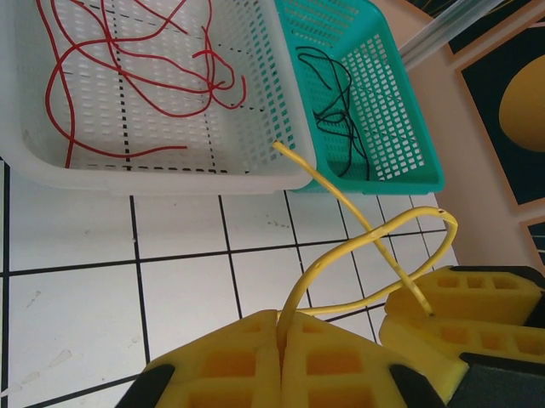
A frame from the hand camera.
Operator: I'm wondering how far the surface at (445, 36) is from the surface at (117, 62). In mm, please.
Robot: 691 millimeters.
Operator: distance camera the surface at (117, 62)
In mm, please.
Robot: 372 millimeters.
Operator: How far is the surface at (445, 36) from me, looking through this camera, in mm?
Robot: 728 millimeters.
